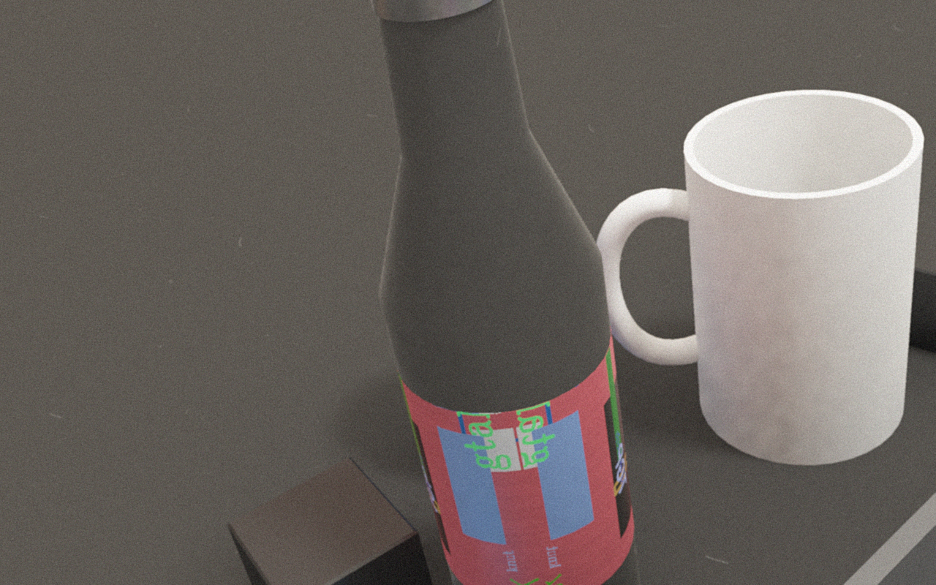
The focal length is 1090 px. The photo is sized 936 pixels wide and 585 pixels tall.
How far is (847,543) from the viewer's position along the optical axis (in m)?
0.369

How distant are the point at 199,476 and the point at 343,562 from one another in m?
0.138

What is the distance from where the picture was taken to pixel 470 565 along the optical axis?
1.047 feet

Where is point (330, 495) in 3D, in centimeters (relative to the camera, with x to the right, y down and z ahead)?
(-4.6, 6.7, 36.2)

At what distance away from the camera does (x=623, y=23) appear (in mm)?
785

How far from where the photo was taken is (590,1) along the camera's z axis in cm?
83.3

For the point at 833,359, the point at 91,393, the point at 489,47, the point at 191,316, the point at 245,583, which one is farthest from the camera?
the point at 191,316

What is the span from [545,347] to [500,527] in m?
0.062

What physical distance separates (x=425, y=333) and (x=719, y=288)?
14.7 centimetres

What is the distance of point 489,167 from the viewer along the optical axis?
25.5 centimetres

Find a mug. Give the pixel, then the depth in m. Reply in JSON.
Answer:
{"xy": [791, 271], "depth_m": 0.355}

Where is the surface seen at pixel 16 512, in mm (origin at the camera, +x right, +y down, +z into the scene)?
(-188, 92, 454)

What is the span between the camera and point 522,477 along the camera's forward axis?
0.950 ft

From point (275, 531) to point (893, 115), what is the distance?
251 mm

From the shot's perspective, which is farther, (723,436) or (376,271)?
(376,271)

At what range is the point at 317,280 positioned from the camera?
565 mm

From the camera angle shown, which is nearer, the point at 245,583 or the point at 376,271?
the point at 245,583

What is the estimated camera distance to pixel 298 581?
333mm
